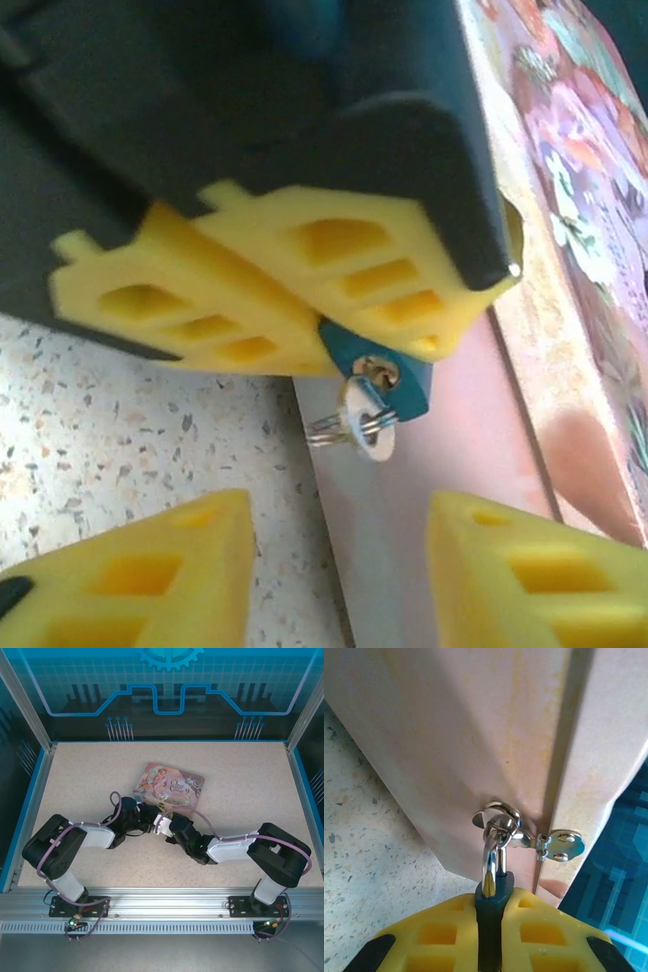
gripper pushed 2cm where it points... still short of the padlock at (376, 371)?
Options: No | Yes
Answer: No
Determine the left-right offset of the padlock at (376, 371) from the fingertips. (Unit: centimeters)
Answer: right 0.6cm
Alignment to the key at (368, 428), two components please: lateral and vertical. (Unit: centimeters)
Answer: right 0.4cm and up 1.7cm
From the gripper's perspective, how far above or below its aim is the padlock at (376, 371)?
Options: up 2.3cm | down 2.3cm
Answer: up 2.3cm
